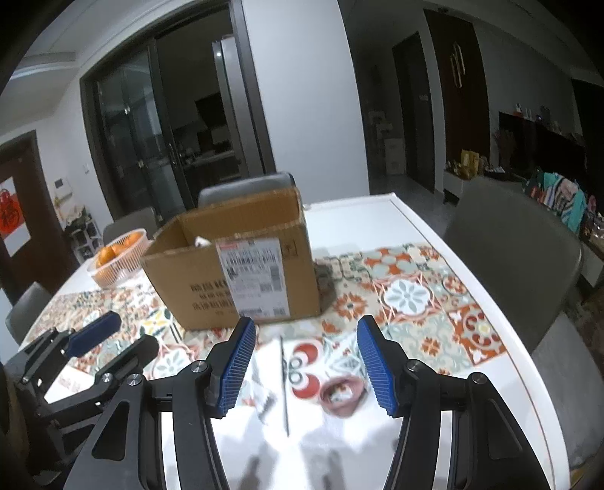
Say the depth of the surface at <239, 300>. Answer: About 30 cm
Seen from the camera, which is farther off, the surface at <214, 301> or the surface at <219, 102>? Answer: The surface at <219, 102>
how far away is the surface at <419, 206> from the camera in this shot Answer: About 225 cm
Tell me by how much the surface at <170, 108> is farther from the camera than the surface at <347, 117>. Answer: About 146 cm
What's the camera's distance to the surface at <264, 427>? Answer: About 20 cm
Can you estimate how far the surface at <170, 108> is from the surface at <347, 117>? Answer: About 323 cm
